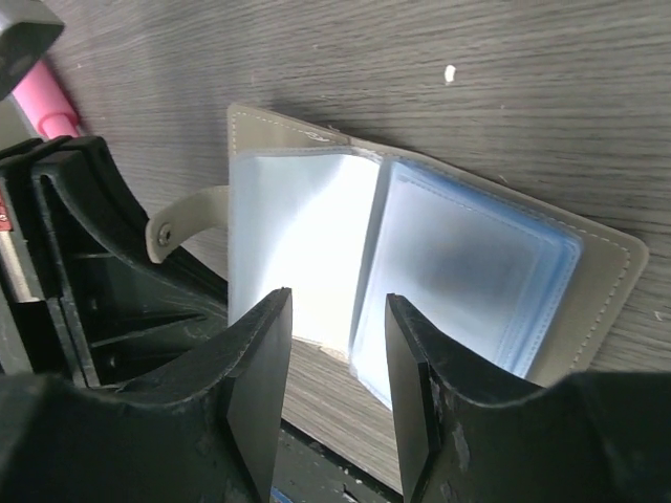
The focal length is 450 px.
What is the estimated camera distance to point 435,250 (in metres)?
0.158

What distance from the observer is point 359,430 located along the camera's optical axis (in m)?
0.228

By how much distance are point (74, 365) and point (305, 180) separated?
0.395 ft

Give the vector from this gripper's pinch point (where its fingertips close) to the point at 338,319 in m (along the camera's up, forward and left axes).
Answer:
(-0.011, 0.040, -0.002)

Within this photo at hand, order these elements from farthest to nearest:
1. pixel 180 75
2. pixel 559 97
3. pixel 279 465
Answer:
pixel 279 465, pixel 180 75, pixel 559 97

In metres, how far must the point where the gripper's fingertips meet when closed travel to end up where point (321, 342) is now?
0.056

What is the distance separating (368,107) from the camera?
169 millimetres

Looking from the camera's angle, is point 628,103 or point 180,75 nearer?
point 628,103

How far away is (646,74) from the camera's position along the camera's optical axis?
109mm

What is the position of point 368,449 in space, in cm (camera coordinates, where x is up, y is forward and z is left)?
(-10.0, 22.7, -1.7)

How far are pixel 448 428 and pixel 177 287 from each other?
0.511 ft

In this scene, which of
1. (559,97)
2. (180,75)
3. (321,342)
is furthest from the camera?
(180,75)

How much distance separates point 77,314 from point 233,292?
60mm

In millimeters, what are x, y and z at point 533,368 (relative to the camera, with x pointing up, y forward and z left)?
(-38, 146, -64)

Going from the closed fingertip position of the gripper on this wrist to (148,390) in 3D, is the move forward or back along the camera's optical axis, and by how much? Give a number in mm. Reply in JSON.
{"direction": "back", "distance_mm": 78}

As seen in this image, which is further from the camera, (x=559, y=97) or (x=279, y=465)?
(x=279, y=465)

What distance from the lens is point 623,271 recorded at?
12.4cm

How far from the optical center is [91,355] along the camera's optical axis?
184 millimetres

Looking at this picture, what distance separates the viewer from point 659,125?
110 mm

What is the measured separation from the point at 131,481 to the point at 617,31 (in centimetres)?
13.6

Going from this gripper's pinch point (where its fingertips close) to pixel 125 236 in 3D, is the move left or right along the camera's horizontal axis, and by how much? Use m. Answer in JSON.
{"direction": "left", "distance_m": 0.084}

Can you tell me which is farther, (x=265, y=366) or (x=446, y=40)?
(x=446, y=40)

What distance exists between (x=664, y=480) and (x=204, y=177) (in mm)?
259

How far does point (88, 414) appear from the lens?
0.040m

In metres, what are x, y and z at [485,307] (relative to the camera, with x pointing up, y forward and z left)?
(-0.019, 0.150, -0.050)

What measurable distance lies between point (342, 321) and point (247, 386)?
0.344 feet

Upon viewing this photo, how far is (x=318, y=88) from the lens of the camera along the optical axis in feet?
0.603
